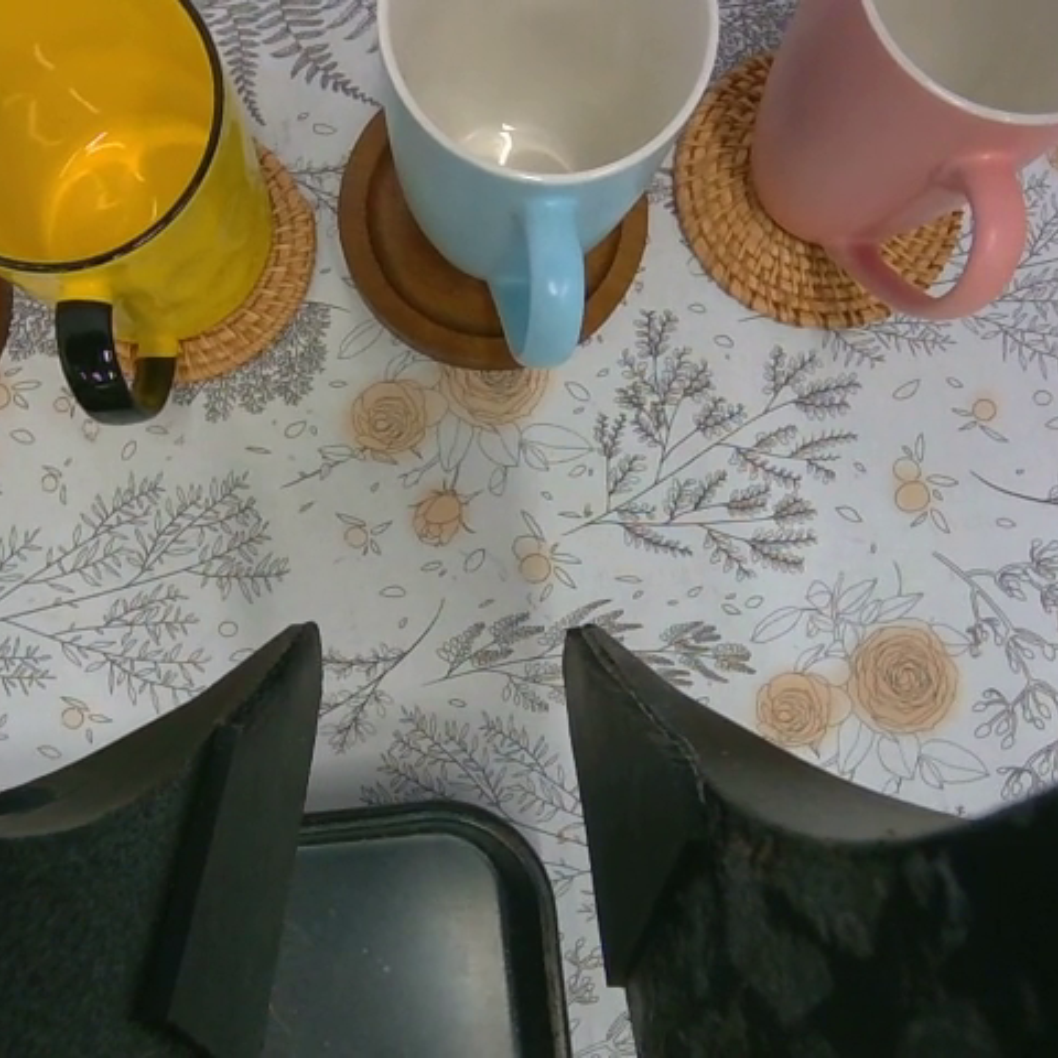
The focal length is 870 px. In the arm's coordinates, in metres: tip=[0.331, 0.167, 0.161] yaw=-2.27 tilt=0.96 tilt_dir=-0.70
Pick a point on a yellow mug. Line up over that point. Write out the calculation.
Yellow mug: at (65, 155)
Going straight down, the gripper lands at: (446, 632)
Error right in the image ~ -0.129 m
Error up in the image ~ 0.159 m
Image right, in the arm's axes = (cos(yaw), sin(yaw)) = (cos(-2.27), sin(-2.27)) = (-0.644, -0.765)
Image up, in the arm's axes = (-sin(yaw), cos(yaw)) = (0.765, -0.644)
Move = error right * image right + error up * image up = -0.129 * (-0.644, -0.765) + 0.159 * (0.765, -0.644) = (0.205, -0.004) m
Goal = tip + move = (0.331, 0.167) + (0.205, -0.004) = (0.536, 0.163) m
Length of the move = sqrt(0.205**2 + (-0.004)**2) = 0.205 m
Lined up before moving (within 0.02 m)? 0.205 >= 0.02, so no
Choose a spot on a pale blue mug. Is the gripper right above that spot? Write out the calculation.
Pale blue mug: at (549, 89)
Going straight down, the gripper lands at: (446, 632)
Error right in the image ~ 0.033 m
Error up in the image ~ 0.174 m
Image right, in the arm's axes = (cos(yaw), sin(yaw)) = (cos(-2.27), sin(-2.27)) = (-0.644, -0.765)
Image up, in the arm's axes = (-sin(yaw), cos(yaw)) = (0.765, -0.644)
Move = error right * image right + error up * image up = 0.033 * (-0.644, -0.765) + 0.174 * (0.765, -0.644) = (0.112, -0.137) m
Goal = tip + move = (0.331, 0.167) + (0.112, -0.137) = (0.443, 0.030) m
Length of the move = sqrt(0.112**2 + (-0.137)**2) = 0.177 m
Lined up (within 0.02 m)? 0.177 >= 0.02, so no
